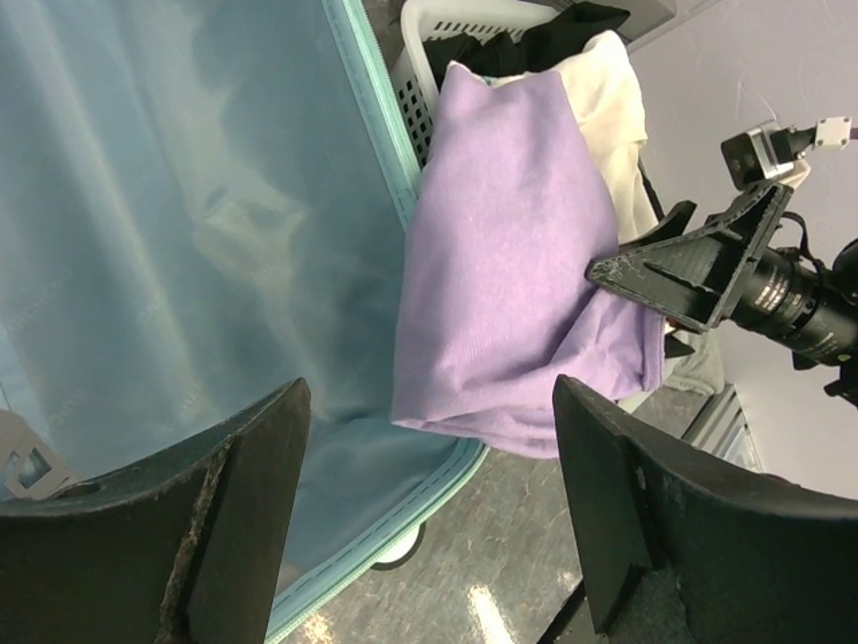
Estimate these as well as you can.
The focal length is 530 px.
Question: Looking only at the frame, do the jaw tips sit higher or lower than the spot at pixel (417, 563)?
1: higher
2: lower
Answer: 1

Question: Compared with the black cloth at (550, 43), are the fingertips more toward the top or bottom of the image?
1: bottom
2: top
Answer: 1

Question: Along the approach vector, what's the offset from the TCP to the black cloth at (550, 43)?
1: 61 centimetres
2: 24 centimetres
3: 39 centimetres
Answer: 3

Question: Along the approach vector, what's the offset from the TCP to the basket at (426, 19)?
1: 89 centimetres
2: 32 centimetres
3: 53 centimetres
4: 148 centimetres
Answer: 2

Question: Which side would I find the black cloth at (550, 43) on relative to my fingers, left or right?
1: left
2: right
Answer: 2

